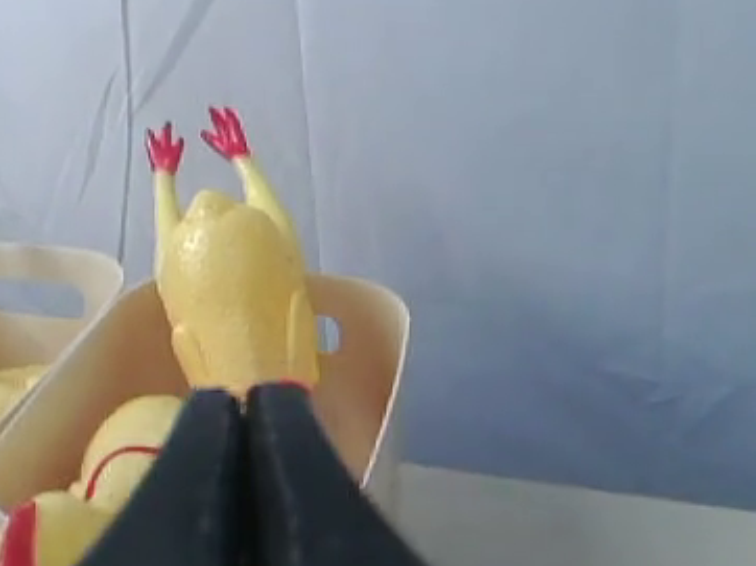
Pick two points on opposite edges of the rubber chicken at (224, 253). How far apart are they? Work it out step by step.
Real span ≈ 8.4 cm
Edge pixels: (155, 267), (297, 240)
Apparent span = √((297 - 155)² + (267 - 240)²) = 145 px
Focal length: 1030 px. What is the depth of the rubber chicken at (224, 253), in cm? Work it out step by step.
Distance = focal length × real span / apparent span = 1030 × 8.4 / 145 = 59.7 cm
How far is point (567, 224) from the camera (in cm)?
71.1
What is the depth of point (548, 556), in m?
0.594
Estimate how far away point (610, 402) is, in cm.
75.4
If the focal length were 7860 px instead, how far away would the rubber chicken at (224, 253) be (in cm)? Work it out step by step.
Distance = focal length × real span / apparent span = 7860 × 8.4 / 145 = 455.3 cm
